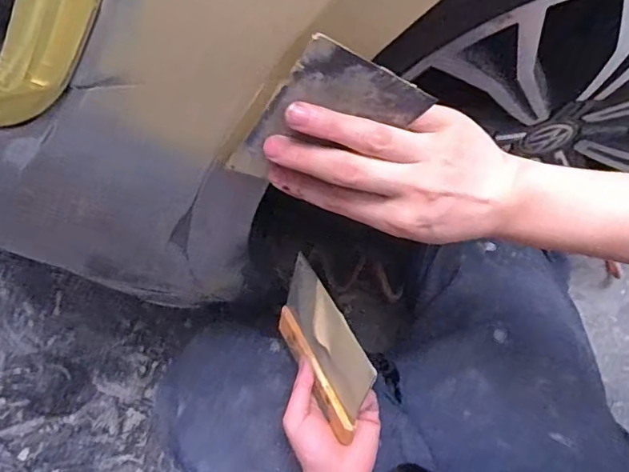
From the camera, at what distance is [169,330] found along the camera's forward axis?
0.89m

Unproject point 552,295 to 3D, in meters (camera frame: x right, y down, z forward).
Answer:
(0.257, 0.064, 0.545)

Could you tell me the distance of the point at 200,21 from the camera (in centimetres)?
24.9

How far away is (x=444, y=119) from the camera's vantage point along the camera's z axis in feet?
0.97

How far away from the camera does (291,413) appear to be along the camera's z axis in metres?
0.48

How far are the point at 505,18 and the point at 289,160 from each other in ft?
0.75

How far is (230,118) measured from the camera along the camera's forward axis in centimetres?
29.9

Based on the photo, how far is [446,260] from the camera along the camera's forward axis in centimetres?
58.1

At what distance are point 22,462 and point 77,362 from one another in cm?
18.0

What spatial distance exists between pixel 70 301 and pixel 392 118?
85.4cm

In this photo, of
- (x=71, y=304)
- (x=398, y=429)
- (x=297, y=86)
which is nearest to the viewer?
(x=297, y=86)

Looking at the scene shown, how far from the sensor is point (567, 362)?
0.51m

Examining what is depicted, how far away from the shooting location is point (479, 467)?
474 mm

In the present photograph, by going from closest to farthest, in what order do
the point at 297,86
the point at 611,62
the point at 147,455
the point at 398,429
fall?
the point at 297,86 → the point at 611,62 → the point at 398,429 → the point at 147,455

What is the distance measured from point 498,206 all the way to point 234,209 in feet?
0.66

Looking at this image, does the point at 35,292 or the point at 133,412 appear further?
the point at 35,292

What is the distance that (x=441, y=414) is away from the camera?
50.8cm

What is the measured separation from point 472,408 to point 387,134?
33.9 centimetres

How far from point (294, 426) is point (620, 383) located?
0.61 metres

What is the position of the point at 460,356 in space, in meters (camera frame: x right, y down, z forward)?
(0.153, 0.126, 0.528)

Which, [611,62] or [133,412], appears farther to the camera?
[133,412]

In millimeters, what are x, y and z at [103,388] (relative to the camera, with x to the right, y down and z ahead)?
(-368, 266, 881)
